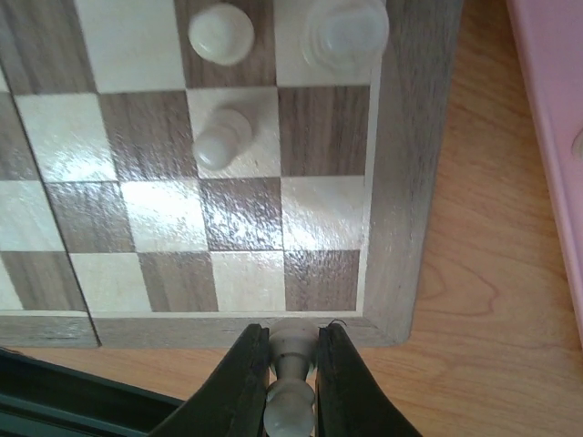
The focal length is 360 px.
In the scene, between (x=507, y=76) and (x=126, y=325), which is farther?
(x=126, y=325)

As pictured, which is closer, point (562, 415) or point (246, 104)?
point (246, 104)

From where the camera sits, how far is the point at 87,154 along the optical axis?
125mm

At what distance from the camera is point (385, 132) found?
120 millimetres

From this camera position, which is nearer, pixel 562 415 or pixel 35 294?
pixel 35 294

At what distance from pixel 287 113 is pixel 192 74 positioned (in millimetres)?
33

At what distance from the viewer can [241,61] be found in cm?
11.1

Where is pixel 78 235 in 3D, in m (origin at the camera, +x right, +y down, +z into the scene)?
(-0.084, 0.007, 0.140)

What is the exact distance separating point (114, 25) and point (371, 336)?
6.00 inches

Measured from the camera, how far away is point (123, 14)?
0.348 ft

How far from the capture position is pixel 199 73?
113 mm

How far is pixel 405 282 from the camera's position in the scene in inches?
5.78

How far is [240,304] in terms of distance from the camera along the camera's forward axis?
15.3cm

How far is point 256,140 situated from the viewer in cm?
12.2

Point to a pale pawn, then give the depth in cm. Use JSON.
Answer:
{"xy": [291, 359], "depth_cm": 8.4}

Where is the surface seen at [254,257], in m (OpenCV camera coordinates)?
(-0.015, 0.016, 0.143)
